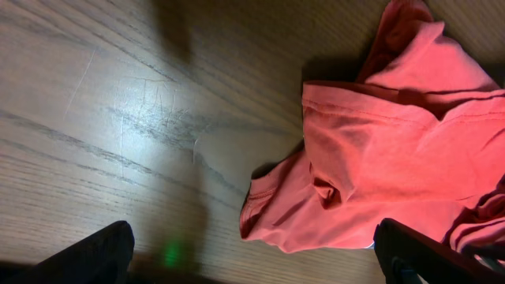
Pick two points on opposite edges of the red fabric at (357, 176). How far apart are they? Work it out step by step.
Real size ≈ 23.8 cm
Opposite edges: (283, 250), (474, 62)
Size in pixels = √((474 − 283)² + (250 − 62)²) = 268 px
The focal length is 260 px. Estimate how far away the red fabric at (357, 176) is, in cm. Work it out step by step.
Distance = focal length × real size / size in pixels = 260 × 23.8 / 268 = 23.1 cm
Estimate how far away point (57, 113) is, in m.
0.167
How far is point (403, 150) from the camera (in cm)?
22.2
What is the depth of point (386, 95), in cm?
19.7
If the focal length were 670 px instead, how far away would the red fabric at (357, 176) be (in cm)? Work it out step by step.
Distance = focal length × real size / size in pixels = 670 × 23.8 / 268 = 59.5 cm
